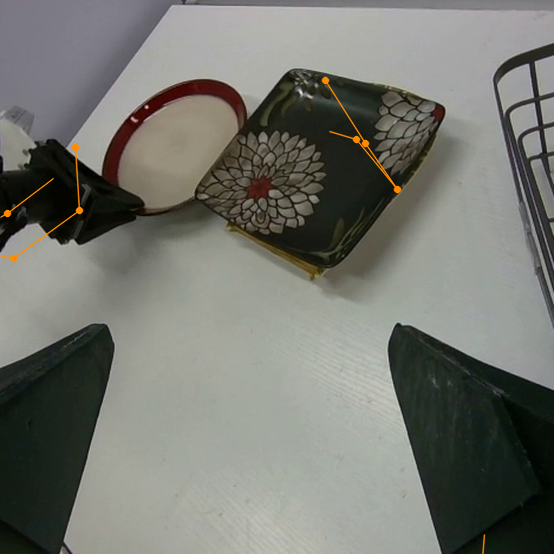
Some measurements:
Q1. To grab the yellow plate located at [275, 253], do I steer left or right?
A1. right

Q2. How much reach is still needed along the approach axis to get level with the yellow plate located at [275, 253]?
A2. 22.0 cm

